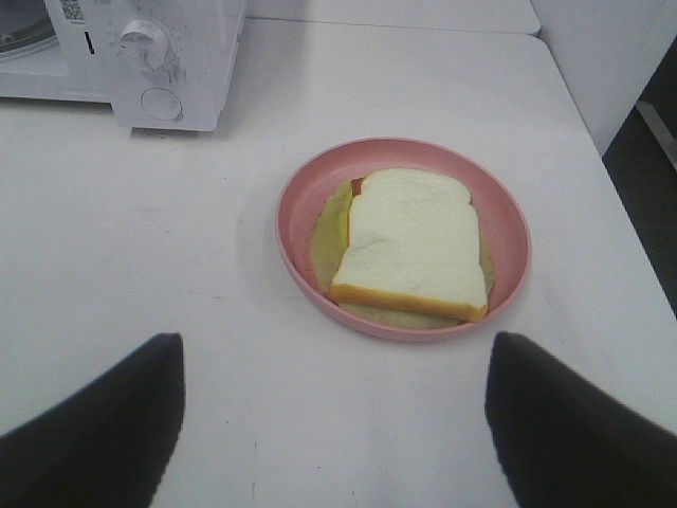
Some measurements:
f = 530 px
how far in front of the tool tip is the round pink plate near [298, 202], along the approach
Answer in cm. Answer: Roughly 34.1 centimeters.
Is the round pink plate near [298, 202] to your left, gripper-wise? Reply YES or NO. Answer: YES.
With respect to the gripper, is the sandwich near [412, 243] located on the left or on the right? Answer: Right for the sandwich near [412, 243].
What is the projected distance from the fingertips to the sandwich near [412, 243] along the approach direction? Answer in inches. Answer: Close to 10.3 inches.
